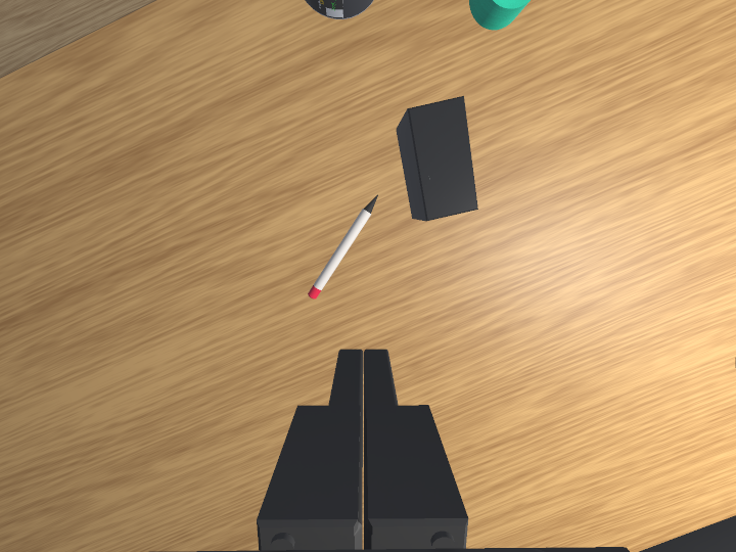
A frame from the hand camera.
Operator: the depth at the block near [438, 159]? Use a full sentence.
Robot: The distance between the camera and the block near [438, 159] comes out to 196 millimetres.
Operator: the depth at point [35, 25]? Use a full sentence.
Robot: The distance between the camera and point [35, 25] comes out to 484 millimetres.
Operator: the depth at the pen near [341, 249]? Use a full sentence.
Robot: The distance between the camera and the pen near [341, 249] comes out to 251 millimetres.
